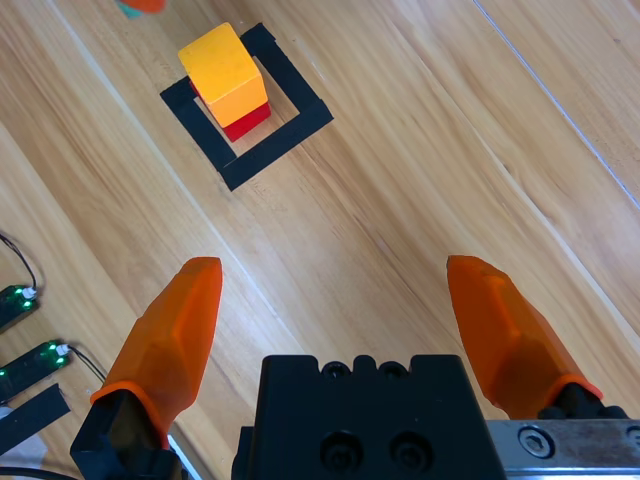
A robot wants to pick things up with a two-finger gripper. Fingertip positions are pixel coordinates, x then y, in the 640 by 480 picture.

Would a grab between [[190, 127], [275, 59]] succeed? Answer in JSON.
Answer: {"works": true}

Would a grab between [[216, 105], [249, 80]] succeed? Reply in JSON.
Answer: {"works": false, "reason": "too_narrow"}

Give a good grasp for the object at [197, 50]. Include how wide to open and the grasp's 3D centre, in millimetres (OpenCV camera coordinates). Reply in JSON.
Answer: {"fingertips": [[191, 108], [266, 62]], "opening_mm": 61, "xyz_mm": [-63, -112, 268]}

